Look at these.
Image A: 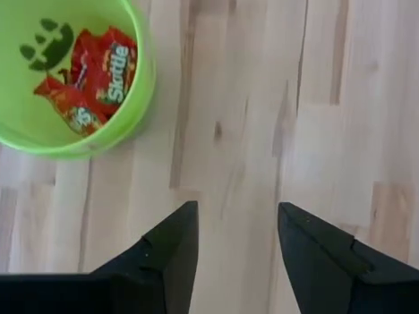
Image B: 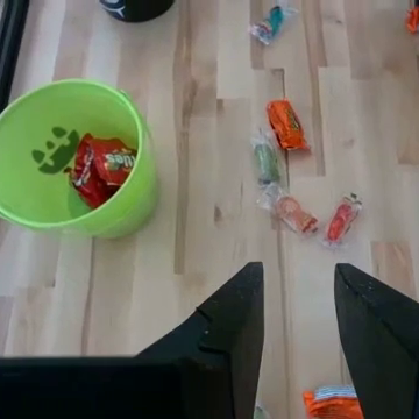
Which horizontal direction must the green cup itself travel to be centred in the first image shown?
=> right
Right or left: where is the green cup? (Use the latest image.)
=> left
